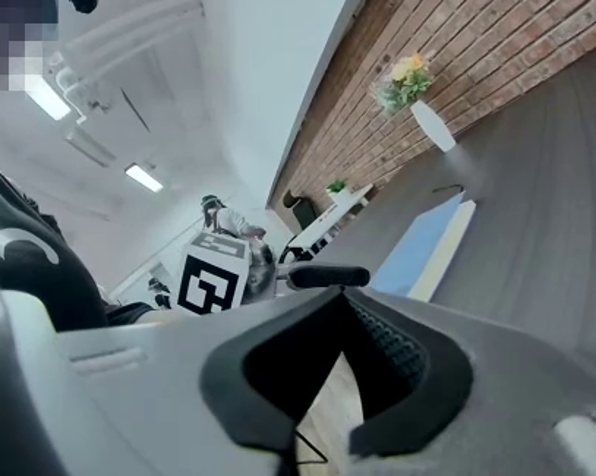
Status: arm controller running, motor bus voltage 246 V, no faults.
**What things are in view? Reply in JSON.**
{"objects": ["gripper", "vase", "flowers", "book", "table", "brick wall", "cube with black-and-white marker", "people", "potted plant", "ceiling lights"]}

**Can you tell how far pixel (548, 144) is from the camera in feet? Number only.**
0.6

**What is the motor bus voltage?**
246 V

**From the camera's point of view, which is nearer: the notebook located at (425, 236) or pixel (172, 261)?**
notebook located at (425, 236)

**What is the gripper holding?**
The gripper isn't holding anything; its jaws are empty.

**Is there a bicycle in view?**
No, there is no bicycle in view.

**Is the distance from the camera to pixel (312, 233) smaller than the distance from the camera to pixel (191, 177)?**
Yes.

